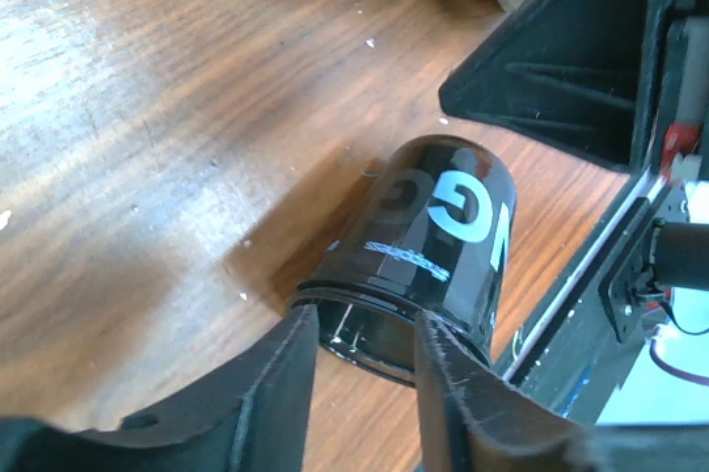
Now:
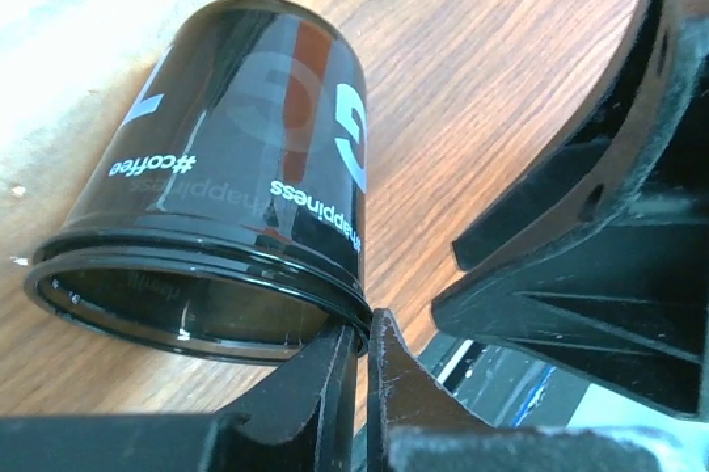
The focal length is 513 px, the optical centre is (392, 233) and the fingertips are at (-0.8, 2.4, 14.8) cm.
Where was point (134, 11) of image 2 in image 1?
[324, 109]
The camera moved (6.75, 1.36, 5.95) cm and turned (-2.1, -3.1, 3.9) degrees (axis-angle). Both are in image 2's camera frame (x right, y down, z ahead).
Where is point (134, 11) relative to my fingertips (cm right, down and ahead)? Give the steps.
In image 1: (324, 109)
Lens distortion: small
Corrected for the turn = (324, 109) rotated by (2.1, 3.1, -3.9) degrees = (343, 94)
Shift in x = 343 - 134 = 209 px
Pixels from centre = 343 - 392 = -49 px
Depth = (focal length × move right - pixels from centre × move ahead) / shift = (513 × 6.75 - (-49) × 5.95) / 209 = (3462.75 - (-291.55)) / 209 = 3754.3 / 209 = 18.0 cm
Right of the camera ≈ -9.2 cm
Down from the camera ≈ -7.9 cm
Offset = (right, down, depth) - fingertips = (-9.2, -7.9, 18.0) - (-0.8, 2.4, 14.8) = (-8.4, -10.3, 3.2) cm
Would closing now pinch that exact spot? no
